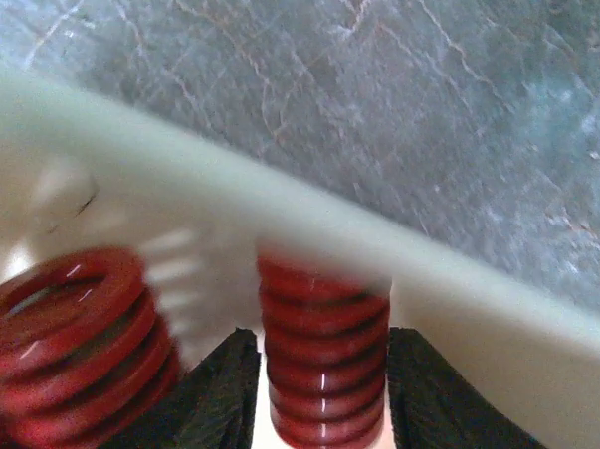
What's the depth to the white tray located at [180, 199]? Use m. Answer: 0.086 m.
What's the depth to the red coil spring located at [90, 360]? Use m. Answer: 0.066 m.
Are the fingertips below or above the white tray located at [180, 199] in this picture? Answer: Below.
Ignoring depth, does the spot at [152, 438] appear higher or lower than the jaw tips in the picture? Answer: Lower.
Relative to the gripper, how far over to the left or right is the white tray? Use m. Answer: 0.033 m left.
